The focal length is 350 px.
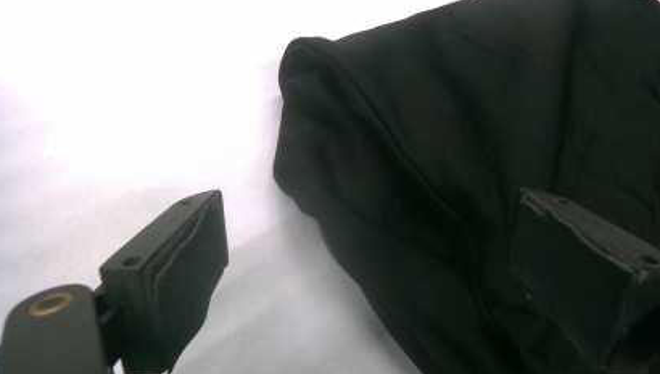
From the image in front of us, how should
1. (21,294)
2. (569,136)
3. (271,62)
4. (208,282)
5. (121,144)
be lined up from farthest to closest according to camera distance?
(569,136) → (271,62) → (121,144) → (21,294) → (208,282)

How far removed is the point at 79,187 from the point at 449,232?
0.14 metres

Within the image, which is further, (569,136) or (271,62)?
(569,136)

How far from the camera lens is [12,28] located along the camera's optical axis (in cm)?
14.8

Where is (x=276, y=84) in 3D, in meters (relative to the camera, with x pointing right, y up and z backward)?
(-0.024, 0.045, -0.154)

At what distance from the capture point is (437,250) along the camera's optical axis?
141 millimetres

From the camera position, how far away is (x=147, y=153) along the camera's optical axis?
13.7 cm

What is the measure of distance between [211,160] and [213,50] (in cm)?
5.4

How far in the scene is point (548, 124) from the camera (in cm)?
17.8

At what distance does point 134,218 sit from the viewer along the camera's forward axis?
0.13 meters

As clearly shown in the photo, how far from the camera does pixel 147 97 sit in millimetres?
145

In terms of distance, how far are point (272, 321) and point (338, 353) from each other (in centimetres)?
2.6

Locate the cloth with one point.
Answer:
[477, 113]

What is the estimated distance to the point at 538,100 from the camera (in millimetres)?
181

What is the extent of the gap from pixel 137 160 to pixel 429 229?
0.12m

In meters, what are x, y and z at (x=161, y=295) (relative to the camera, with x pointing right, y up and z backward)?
(-0.031, -0.020, -0.064)

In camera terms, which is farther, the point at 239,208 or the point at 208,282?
the point at 239,208

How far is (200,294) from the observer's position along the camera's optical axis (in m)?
0.08
